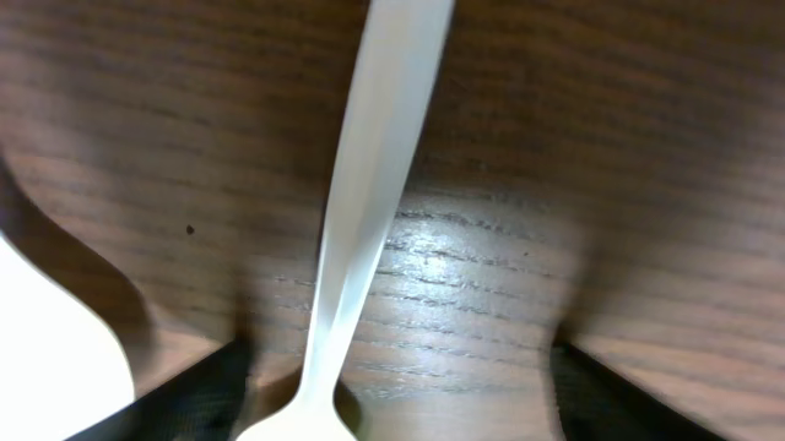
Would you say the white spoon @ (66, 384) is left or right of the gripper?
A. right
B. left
B.
